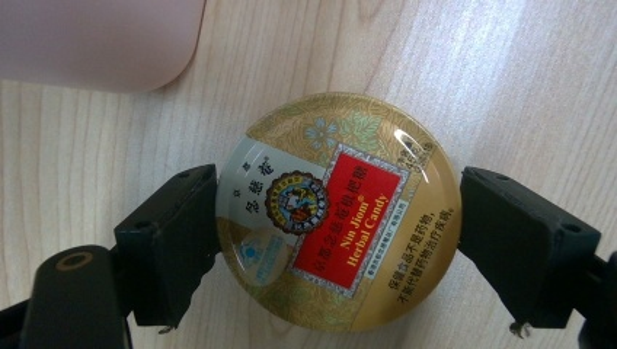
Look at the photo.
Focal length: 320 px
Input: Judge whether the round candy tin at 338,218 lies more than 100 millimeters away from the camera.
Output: no
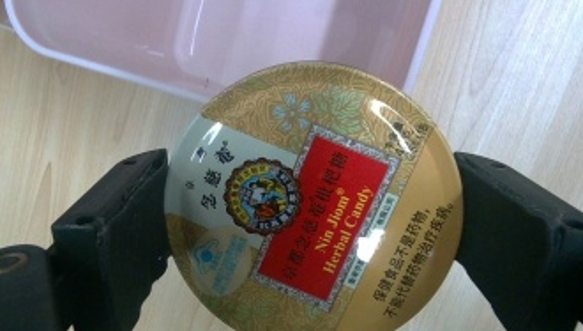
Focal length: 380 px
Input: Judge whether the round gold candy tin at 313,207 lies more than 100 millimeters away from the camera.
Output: no
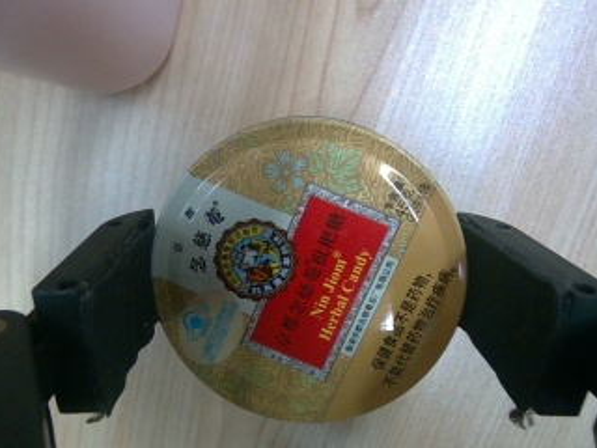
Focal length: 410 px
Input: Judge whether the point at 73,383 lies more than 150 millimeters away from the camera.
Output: no
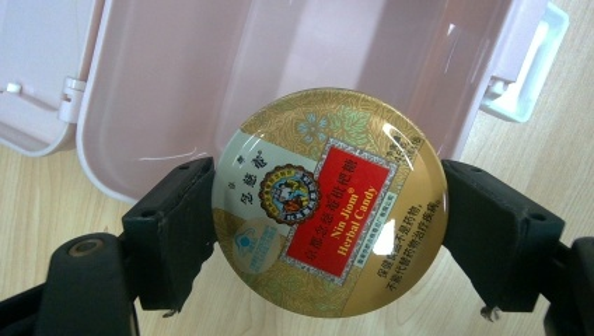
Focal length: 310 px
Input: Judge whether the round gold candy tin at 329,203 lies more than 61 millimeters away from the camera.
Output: yes
